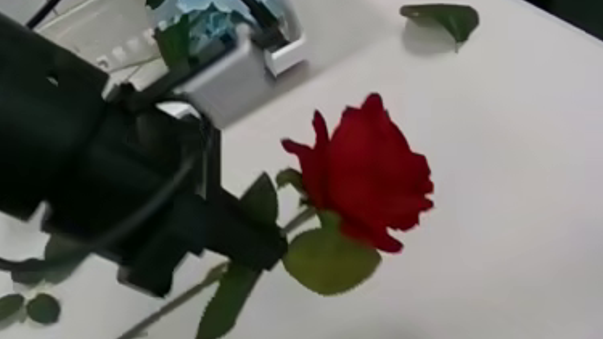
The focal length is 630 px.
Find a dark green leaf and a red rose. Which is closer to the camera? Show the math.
Dark green leaf: at (459, 24), depth: about 67.9 cm
Red rose: at (369, 171), depth: about 34.9 cm
Compare the depths: 34.9 < 67.9
Answer: red rose
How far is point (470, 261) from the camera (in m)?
0.474
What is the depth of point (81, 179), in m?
0.286
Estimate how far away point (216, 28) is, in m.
0.744
